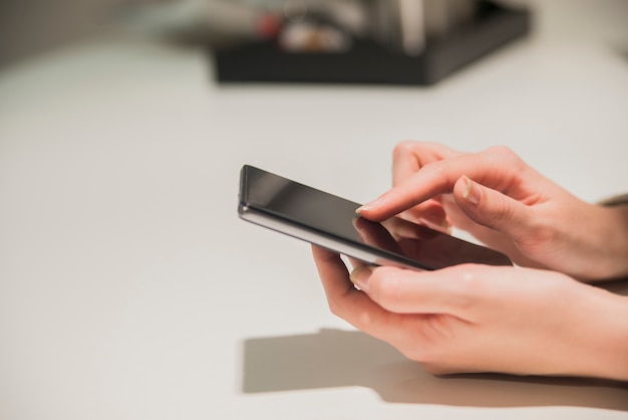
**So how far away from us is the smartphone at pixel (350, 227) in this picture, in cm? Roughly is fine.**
Approximately 57 cm.

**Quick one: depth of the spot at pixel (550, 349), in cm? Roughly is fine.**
Maybe 56 cm.

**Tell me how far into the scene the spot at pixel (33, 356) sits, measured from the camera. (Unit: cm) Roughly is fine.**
Depth: 64 cm.

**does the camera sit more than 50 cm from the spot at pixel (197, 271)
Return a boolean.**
True

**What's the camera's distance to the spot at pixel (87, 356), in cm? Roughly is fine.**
Estimated at 63 cm.

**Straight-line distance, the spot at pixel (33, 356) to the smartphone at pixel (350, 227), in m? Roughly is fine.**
0.20 m or so.

